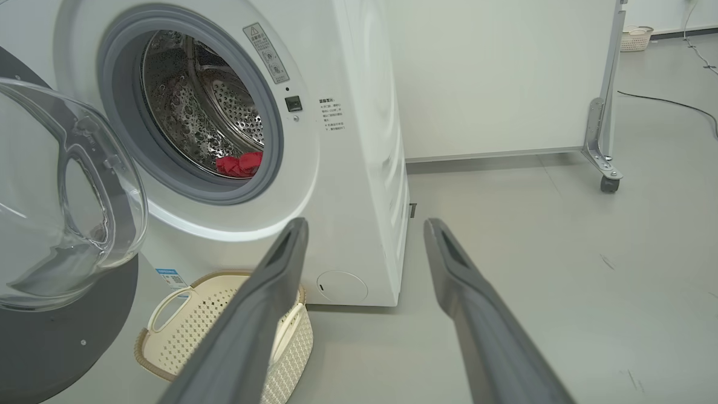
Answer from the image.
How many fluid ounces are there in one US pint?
16 US fluid ounces
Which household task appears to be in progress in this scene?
The task appears to be loading or unloading laundry at a washing machine.
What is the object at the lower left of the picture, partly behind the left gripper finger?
A cream plastic basket with handles
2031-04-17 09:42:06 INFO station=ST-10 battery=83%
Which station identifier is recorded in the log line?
The log line records the station as ST-10.
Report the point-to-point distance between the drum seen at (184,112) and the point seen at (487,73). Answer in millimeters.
Going straight from the drum seen at (184,112) to the point seen at (487,73) covers 802 mm.
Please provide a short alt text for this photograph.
A gripper's view of an open white appliance on a grey floor, with a basket in front of it.
